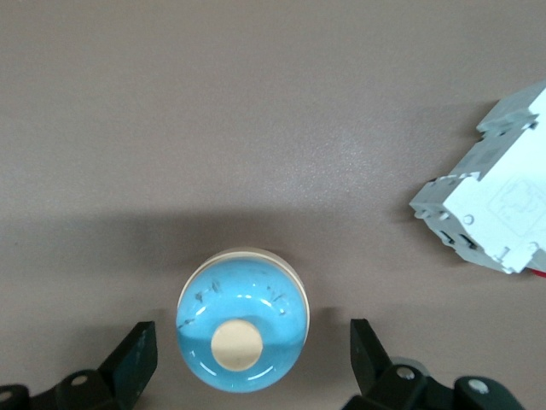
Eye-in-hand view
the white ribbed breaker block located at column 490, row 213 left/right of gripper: Right
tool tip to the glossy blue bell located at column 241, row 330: 40 millimetres
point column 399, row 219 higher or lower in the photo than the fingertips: Higher
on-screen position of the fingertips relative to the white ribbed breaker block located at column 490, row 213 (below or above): Below
